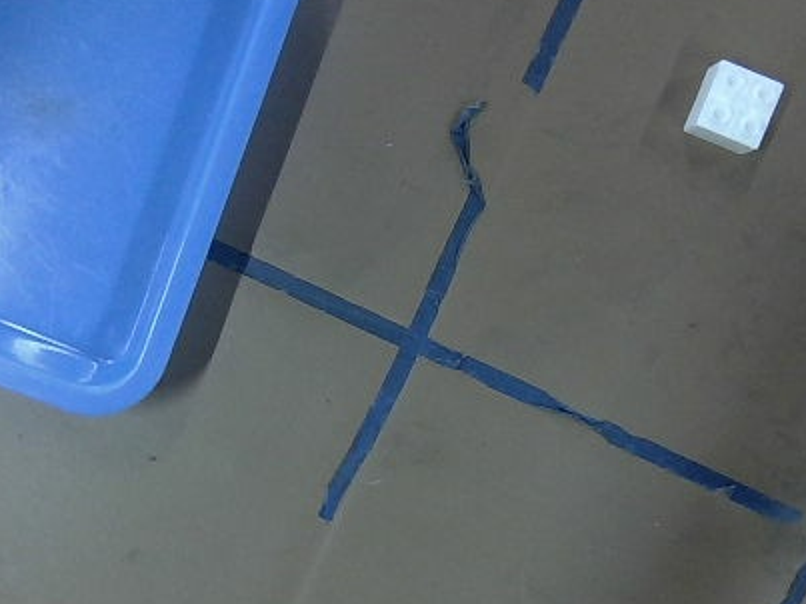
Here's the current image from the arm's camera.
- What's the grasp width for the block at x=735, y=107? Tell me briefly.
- The breadth of the block at x=735, y=107 is about 35 millimetres.
